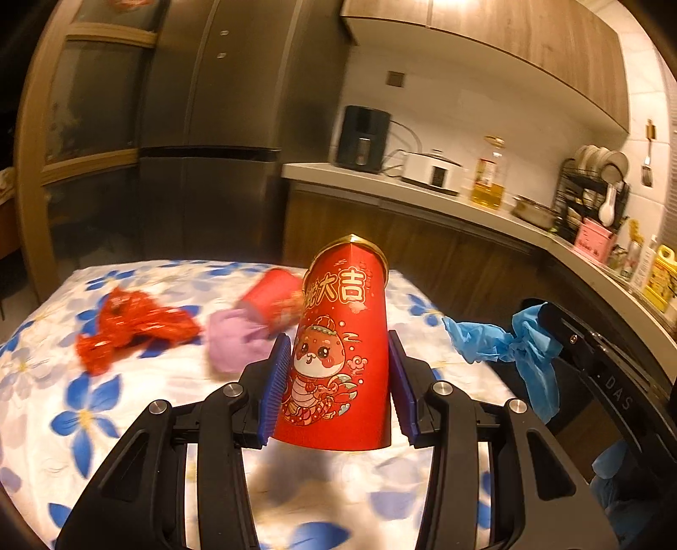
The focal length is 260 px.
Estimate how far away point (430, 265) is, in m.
0.87
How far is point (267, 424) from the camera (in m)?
0.07
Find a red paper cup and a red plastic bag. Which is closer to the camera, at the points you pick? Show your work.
Red paper cup: pixel (334, 400), depth: about 8.4 cm
Red plastic bag: pixel (127, 316), depth: about 20.4 cm
Comparison: 8.4 < 20.4
Answer: red paper cup
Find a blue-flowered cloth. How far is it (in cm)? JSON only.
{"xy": [306, 485], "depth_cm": 15.4}
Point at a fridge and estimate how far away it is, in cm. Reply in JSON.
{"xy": [245, 81], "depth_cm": 61.3}
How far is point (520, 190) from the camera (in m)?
1.12
